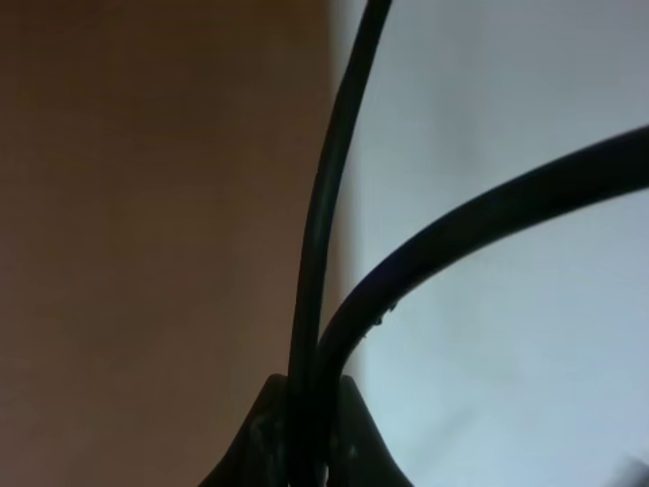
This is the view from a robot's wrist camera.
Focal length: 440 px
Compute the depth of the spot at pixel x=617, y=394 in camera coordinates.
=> About 33.4 centimeters.
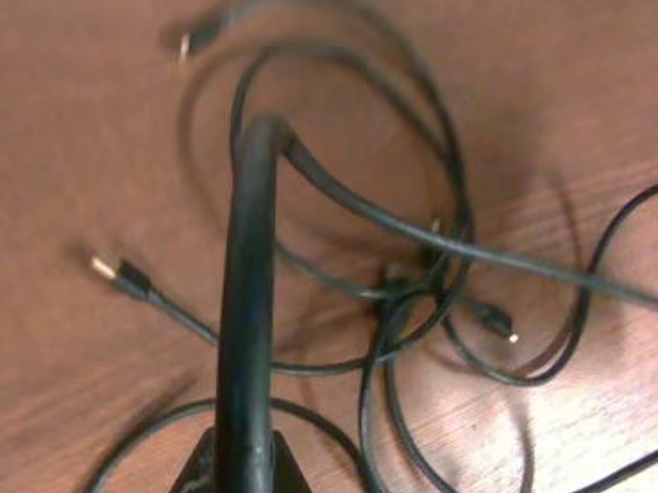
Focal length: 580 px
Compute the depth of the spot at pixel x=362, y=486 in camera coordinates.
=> About 32.1 centimeters.
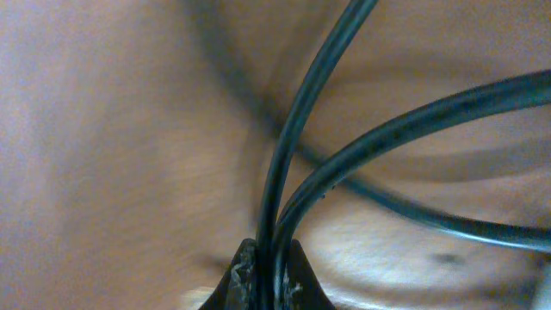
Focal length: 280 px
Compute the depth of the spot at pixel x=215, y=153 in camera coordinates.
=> About 10.7 centimeters.
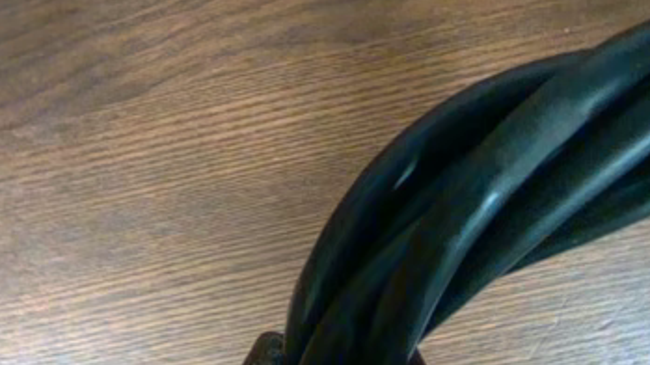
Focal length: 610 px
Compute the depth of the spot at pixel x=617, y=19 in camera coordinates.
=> About 18.1 centimeters.
